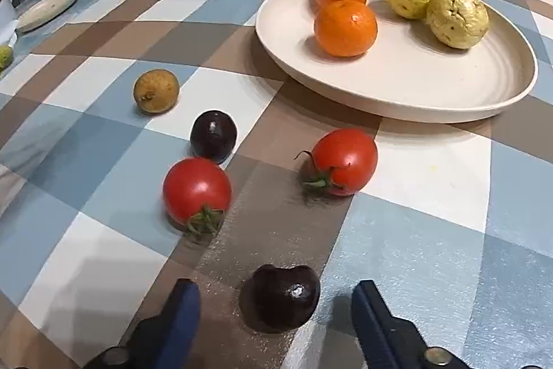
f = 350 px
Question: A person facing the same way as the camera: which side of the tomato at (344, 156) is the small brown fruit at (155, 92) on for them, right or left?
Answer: Left

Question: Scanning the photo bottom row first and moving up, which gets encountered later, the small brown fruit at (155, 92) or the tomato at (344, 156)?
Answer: The small brown fruit

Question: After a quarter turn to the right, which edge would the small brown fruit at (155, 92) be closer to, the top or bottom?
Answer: Top

